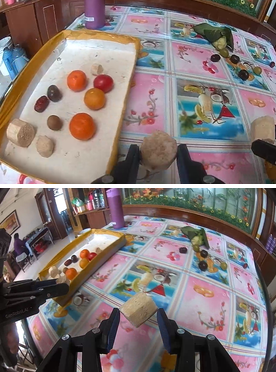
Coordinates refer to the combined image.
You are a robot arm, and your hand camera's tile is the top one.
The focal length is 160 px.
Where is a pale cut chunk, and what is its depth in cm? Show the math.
Location: (158, 149)
Edges: (140, 151), (177, 150)
Apparent size = sqrt((177 - 140)^2 + (151 - 150)^2) = 37 px
True size ≈ 2.8 cm
Depth = focal length * true size / apparent size = 160 * 2.8 / 37 = 12.1 cm
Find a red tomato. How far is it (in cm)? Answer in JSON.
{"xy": [103, 82], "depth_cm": 23.5}
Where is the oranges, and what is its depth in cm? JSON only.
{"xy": [82, 126], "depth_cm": 17.9}
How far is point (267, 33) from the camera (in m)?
1.099
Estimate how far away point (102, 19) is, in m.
0.393
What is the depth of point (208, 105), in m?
0.274
